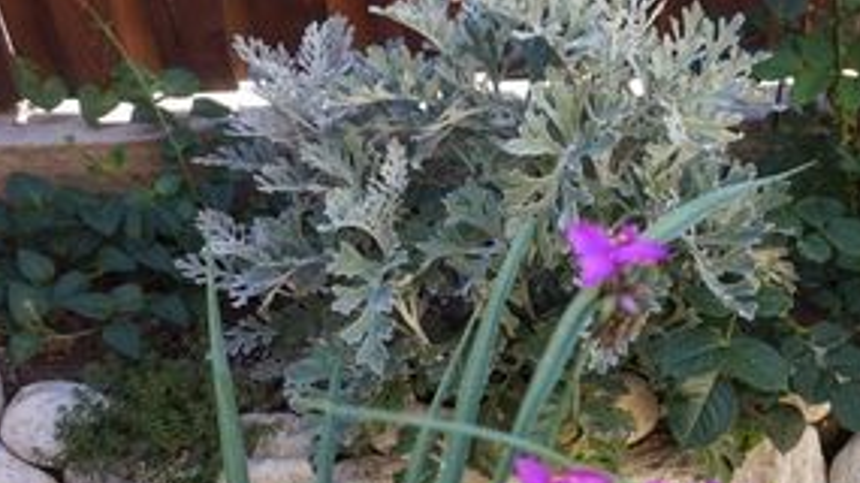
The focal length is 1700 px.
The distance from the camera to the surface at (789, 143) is 130.7 centimetres.
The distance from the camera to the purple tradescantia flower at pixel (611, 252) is 74.0 centimetres.
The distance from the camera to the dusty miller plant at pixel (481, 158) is 114.7 centimetres.
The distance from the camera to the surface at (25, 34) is 151.1 centimetres.
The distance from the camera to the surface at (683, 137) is 108.5 centimetres.
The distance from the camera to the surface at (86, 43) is 150.2 centimetres.
